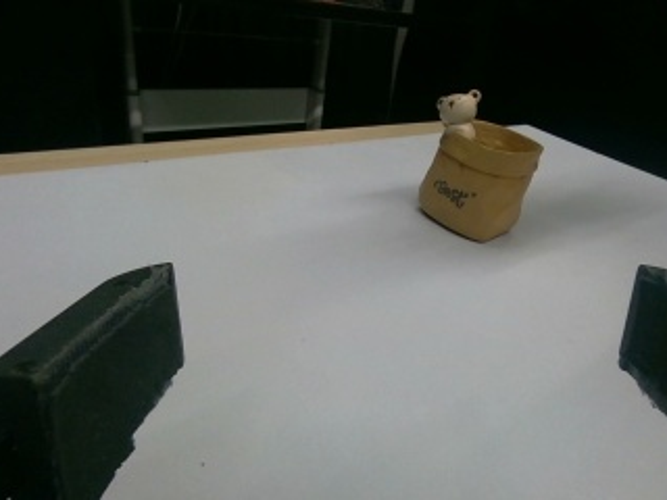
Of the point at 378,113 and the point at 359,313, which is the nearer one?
the point at 359,313

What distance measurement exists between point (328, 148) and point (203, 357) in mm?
328

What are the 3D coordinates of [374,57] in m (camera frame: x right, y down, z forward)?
(0.202, -0.946, 2.197)

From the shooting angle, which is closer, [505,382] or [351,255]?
[505,382]

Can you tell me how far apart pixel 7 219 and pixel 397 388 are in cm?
25.8

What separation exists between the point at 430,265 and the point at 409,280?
0.028 metres

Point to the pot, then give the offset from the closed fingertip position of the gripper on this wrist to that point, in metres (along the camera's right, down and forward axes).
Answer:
(480,182), offset (0.093, -0.057, 0.220)

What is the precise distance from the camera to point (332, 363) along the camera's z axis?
0.224 metres

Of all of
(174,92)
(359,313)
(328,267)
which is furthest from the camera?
(174,92)

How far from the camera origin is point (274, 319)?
24.6cm

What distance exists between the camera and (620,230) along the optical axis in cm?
42.6

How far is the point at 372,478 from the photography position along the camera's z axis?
17.5 centimetres

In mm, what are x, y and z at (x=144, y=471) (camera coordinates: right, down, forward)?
(-68, 80, 165)

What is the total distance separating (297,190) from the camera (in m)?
0.393

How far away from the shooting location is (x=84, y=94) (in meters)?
1.292

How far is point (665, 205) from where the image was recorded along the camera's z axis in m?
0.510

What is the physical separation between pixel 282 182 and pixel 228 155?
2.86 inches

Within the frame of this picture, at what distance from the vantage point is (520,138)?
36.0 cm
